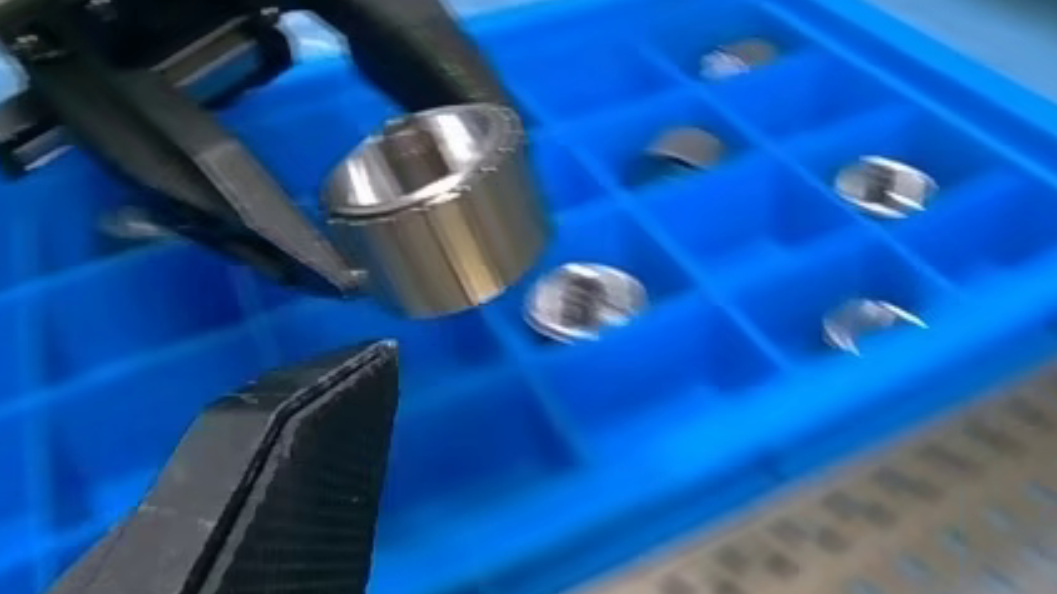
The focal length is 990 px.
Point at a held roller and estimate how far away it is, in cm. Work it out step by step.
Location: (437, 204)
Opposite edges: (339, 239), (535, 185)
Span in the image = √((535 − 339)² + (239 − 185)²) = 203 px
True span ≈ 3.2 cm
Distance = focal length × true span ÷ span in the image = 990 × 3.2 ÷ 203 = 15.6 cm
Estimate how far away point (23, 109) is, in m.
0.182
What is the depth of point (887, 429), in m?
0.218
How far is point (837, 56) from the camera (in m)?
0.349
